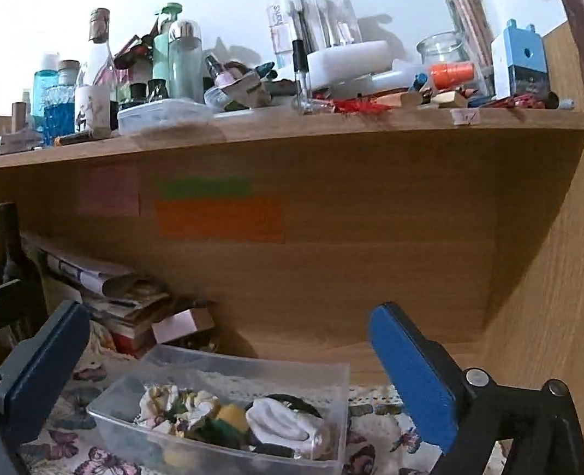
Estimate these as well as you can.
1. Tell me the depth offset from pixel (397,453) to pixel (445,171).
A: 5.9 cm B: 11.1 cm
B
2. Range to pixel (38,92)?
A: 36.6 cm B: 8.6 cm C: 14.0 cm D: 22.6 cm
A
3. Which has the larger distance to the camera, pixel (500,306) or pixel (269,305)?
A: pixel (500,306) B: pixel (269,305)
B
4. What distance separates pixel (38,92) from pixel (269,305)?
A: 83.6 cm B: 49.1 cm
B
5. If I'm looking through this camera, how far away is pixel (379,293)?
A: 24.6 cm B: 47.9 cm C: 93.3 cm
B
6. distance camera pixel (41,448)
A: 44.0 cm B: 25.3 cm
B
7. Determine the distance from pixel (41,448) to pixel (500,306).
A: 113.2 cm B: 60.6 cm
B
